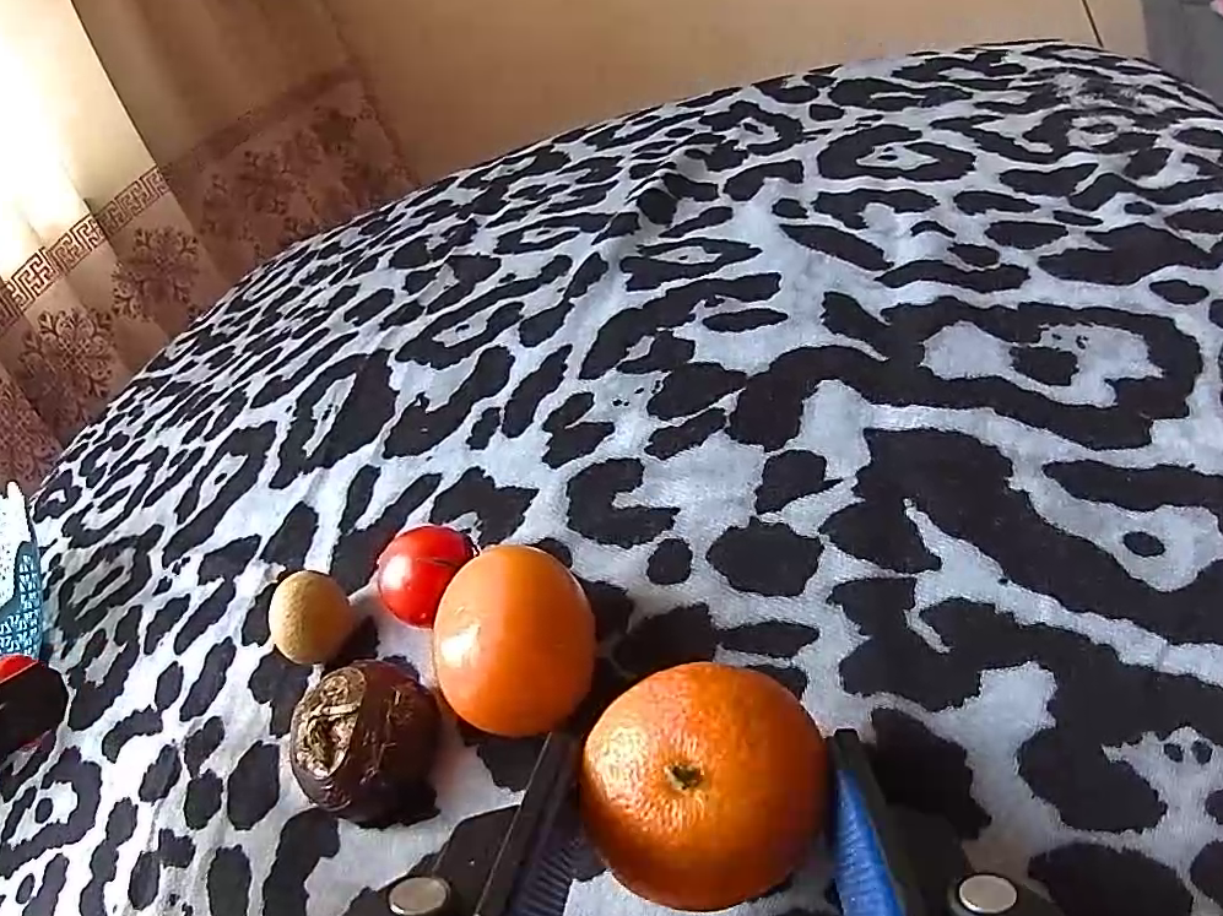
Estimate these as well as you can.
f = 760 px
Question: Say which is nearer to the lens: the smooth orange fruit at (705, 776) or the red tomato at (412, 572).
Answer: smooth orange fruit

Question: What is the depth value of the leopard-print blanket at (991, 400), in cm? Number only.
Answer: 18.3

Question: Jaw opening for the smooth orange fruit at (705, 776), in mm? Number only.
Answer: 36

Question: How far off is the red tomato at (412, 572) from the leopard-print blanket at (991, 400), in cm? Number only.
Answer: 15.6

